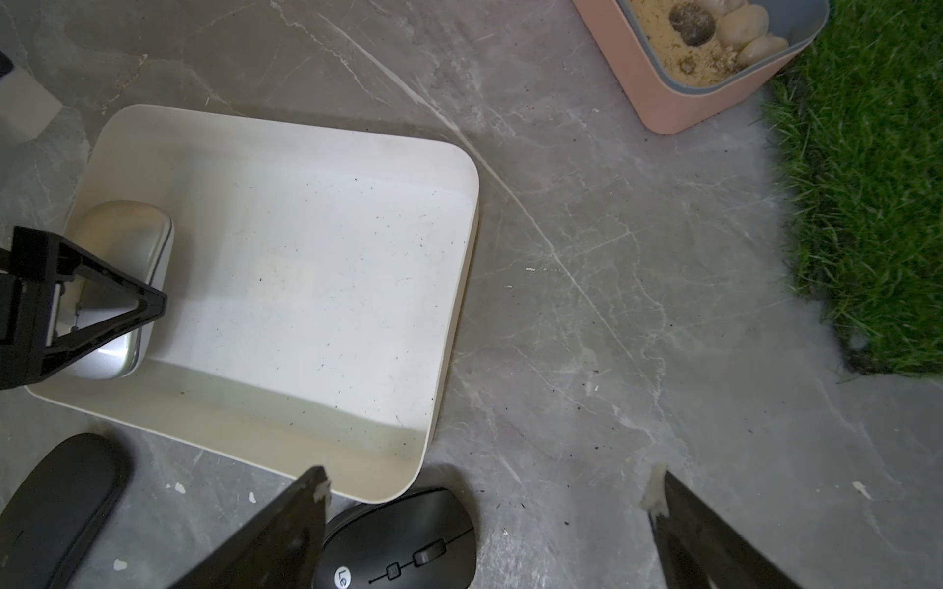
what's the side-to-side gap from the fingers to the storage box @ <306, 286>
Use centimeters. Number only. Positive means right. -12.2
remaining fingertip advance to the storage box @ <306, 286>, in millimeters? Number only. 151
